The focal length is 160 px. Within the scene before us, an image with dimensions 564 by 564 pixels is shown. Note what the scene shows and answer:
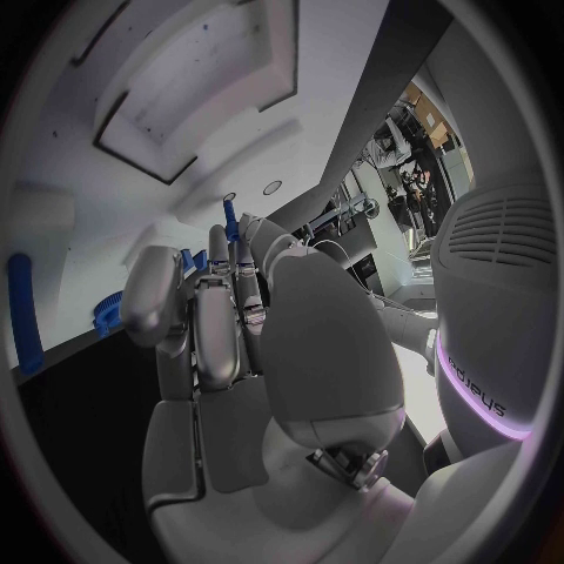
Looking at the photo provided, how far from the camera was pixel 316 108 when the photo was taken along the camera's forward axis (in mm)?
85

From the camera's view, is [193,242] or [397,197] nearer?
[193,242]

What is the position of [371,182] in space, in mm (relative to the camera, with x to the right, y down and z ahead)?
(1850, -1561, 2557)

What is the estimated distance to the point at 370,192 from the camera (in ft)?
8.51

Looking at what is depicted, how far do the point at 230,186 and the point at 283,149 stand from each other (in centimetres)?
4.8

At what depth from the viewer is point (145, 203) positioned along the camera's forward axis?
73 mm

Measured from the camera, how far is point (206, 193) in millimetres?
102

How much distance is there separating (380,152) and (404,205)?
0.90 meters

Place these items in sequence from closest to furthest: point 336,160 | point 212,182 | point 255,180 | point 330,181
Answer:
point 212,182 → point 255,180 → point 336,160 → point 330,181

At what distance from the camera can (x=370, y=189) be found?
2.59 metres

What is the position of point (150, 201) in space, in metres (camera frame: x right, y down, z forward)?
(-0.080, -0.041, 0.076)

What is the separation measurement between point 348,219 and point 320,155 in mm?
1538

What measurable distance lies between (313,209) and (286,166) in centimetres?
34.6

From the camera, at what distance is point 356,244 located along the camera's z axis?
1.45m

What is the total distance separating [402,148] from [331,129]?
2.61 m

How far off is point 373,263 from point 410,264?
952mm

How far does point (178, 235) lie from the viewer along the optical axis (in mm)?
130

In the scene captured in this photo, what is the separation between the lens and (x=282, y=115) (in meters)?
0.08

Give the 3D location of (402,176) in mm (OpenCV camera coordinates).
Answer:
(2094, -1413, 1942)

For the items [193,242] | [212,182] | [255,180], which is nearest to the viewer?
[212,182]

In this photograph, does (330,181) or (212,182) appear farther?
(330,181)

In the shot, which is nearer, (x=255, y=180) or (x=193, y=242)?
(x=255, y=180)

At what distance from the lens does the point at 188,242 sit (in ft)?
0.51
